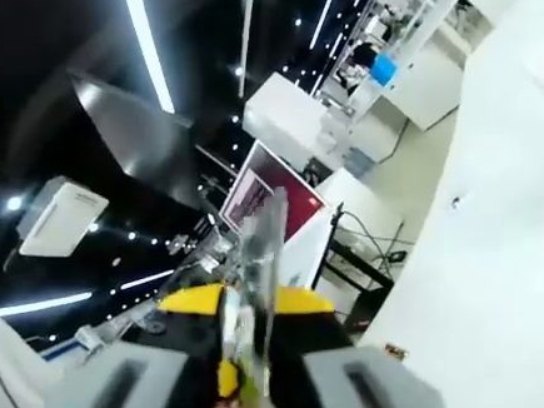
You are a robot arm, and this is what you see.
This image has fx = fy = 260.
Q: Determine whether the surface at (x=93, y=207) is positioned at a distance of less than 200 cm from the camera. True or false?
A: false
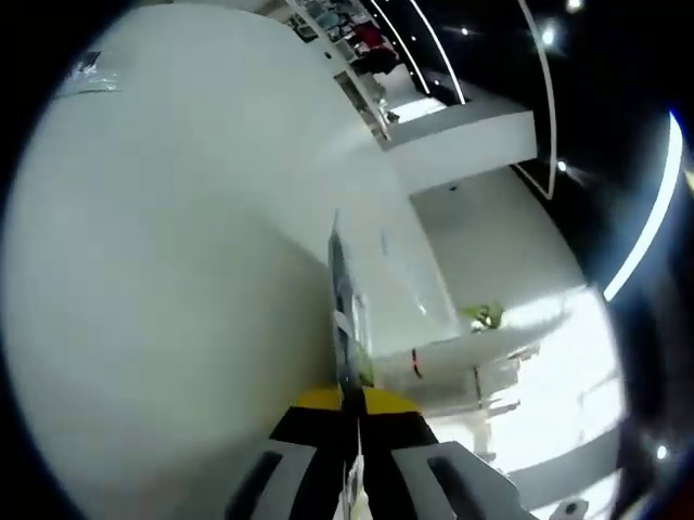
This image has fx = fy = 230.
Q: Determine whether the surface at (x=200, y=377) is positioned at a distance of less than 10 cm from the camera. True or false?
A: true
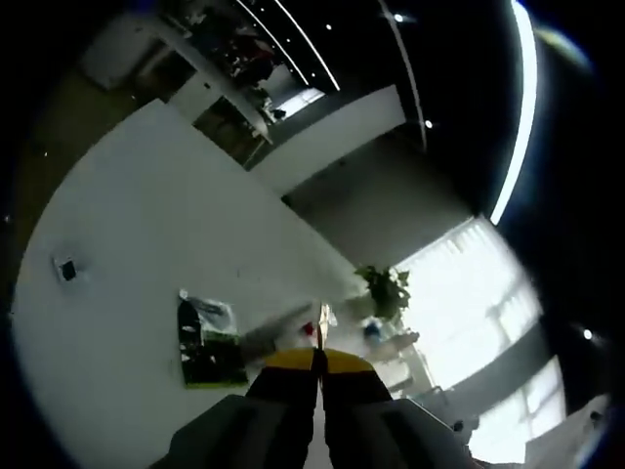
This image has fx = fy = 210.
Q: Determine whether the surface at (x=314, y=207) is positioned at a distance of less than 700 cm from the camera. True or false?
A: true
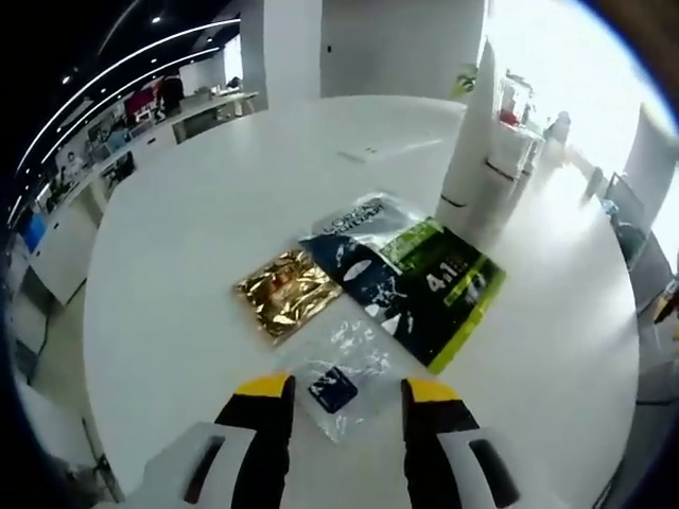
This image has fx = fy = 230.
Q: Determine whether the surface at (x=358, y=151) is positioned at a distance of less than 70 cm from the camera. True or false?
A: true
